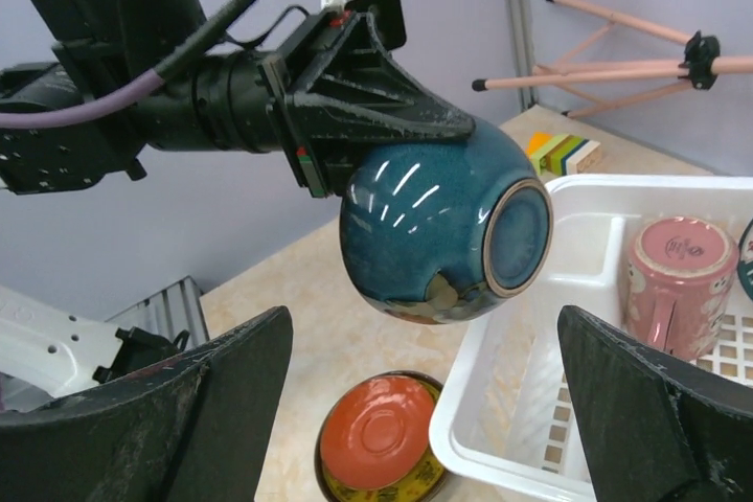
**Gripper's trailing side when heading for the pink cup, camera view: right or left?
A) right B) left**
B

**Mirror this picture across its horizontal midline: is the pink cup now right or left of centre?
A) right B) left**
A

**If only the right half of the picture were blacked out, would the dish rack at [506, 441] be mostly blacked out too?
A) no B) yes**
B

